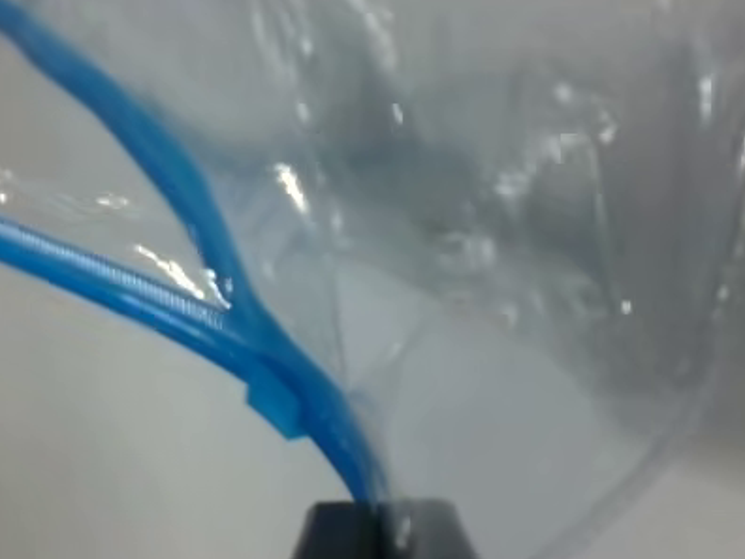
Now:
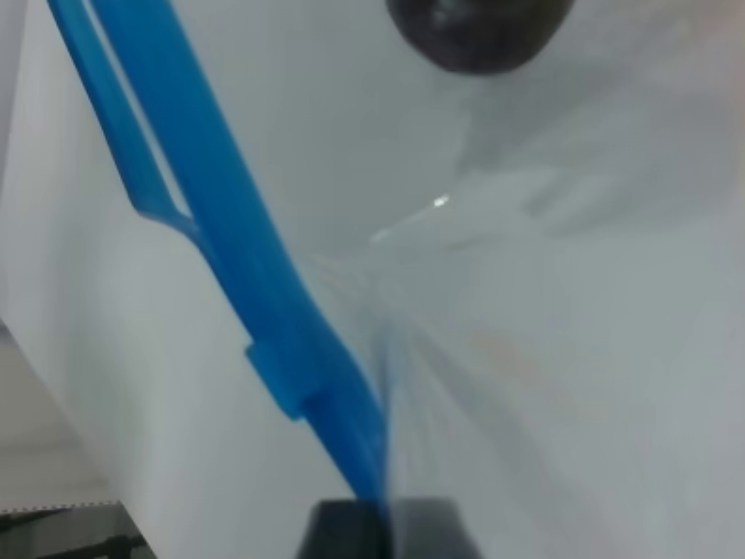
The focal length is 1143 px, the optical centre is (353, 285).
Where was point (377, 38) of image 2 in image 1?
out of view
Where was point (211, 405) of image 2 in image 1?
out of view
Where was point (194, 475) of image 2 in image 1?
out of view
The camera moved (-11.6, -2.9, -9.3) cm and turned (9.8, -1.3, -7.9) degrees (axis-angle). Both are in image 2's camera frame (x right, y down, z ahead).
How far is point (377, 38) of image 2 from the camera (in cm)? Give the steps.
In image 1: out of view, so can't triangulate
Depth ≈ 40.3 cm
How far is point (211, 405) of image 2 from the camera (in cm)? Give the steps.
In image 1: out of view, so can't triangulate
Depth ≈ 54.5 cm
